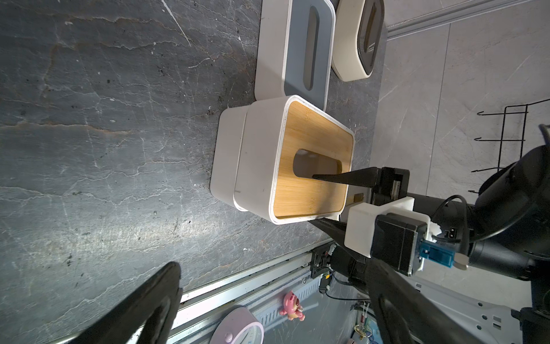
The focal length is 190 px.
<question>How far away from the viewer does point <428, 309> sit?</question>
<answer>Around 62mm.</answer>
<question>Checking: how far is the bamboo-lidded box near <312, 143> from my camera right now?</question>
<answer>Around 220mm.</answer>
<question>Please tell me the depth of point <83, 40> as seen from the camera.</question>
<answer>Around 163mm.</answer>
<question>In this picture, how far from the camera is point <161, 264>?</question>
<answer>Around 228mm.</answer>
